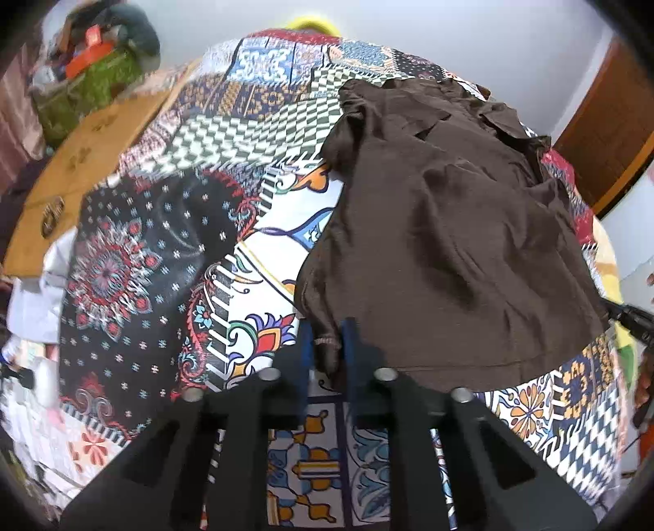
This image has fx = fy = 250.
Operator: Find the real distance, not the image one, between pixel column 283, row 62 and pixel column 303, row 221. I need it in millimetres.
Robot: 472 mm.
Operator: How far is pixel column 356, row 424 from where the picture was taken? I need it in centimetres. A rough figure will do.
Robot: 6 cm.
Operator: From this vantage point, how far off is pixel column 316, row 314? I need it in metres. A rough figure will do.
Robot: 0.12 m.
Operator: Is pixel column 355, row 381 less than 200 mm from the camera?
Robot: Yes.
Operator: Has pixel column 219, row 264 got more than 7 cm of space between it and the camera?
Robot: Yes.
